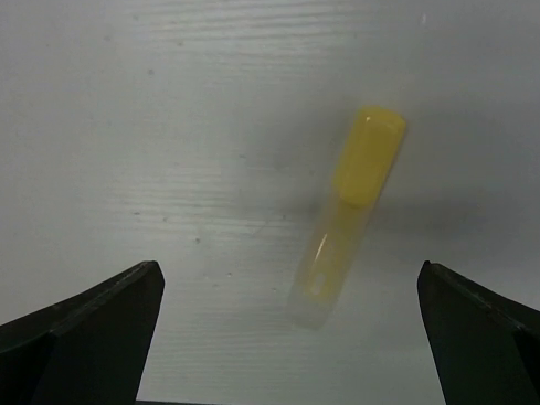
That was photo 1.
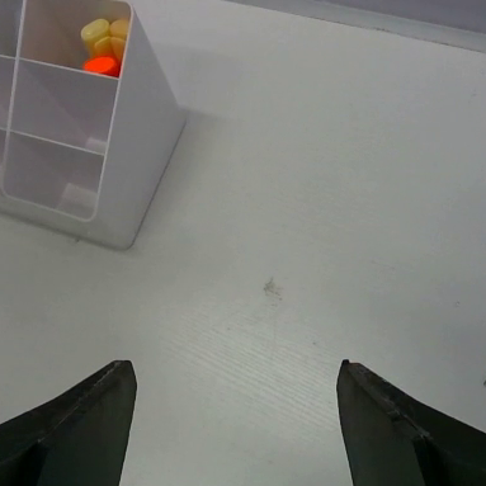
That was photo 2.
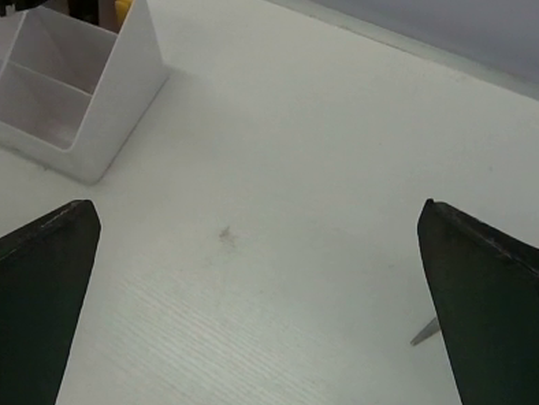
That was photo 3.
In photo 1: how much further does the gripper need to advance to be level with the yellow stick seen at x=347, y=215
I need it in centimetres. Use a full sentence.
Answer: The gripper's remaining advance to be level with the yellow stick seen at x=347, y=215 is 6.2cm.
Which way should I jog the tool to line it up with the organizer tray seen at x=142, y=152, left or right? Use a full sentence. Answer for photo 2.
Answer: Compared with the jaws, the organizer tray seen at x=142, y=152 is off to the left.
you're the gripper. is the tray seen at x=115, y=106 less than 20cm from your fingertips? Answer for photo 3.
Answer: No
